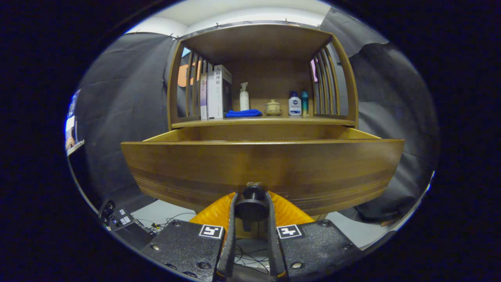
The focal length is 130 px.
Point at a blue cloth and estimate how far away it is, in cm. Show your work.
Location: (243, 113)
Edges: (225, 114), (261, 112)
Apparent span = √((261 - 225)² + (114 - 112)²) = 36 px
Physical span ≈ 14.4 cm
Depth = focal length · physical span / apparent span = 130 · 14.4 / 36 = 52.0 cm
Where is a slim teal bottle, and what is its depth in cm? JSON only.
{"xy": [304, 103], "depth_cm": 55.5}
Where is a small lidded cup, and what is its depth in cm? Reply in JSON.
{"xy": [272, 107], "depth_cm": 52.6}
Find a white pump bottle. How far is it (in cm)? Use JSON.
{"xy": [244, 96], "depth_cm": 55.5}
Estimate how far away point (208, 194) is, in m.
0.156
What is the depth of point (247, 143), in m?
0.136
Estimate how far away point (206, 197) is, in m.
0.158
